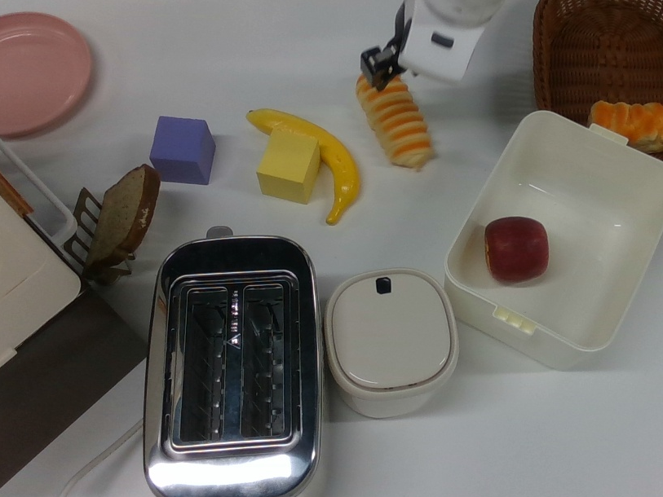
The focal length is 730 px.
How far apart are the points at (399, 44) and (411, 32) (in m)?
0.093
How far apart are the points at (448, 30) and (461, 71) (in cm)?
3.9
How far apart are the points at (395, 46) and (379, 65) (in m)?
0.026
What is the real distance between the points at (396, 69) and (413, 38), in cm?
14.3
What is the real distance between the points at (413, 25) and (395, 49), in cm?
10.7
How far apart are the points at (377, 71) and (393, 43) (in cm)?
3.4
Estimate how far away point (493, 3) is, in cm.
66.0
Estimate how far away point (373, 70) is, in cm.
78.0
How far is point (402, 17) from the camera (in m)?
0.741
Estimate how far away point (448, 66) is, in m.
0.685
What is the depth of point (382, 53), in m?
0.783
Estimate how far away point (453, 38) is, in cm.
68.4
